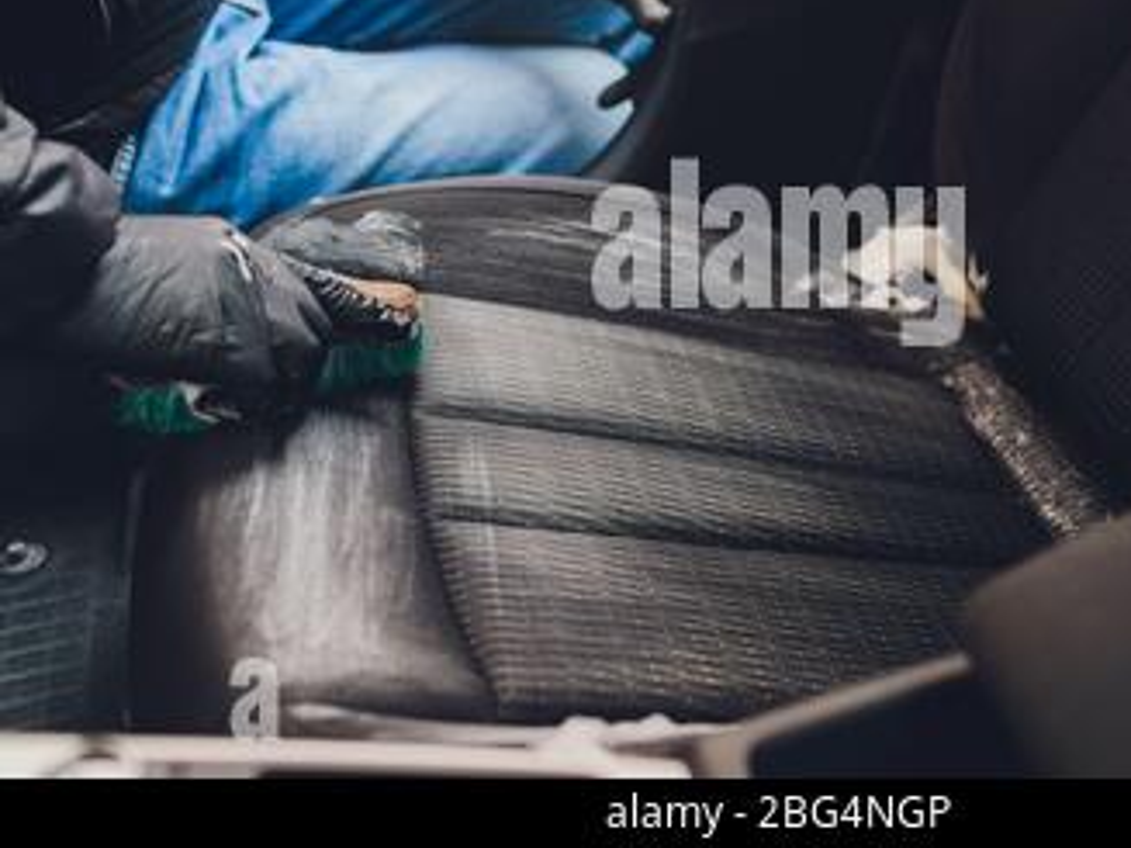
The passenger seat cushion is at a depth of 1.46m.
As the crow flies, the cleaning brush @ 344,372 to the black glove @ 198,316 is 0.09m.
The estimated depth of the cleaning brush from the camera is 1.47m.
The segment joining the spot at pixel 894,403 and the passenger seat cushion @ 634,489 has a length of 0.23m.
The image puts the spot at pixel 1018,673 at a depth of 1.09m.
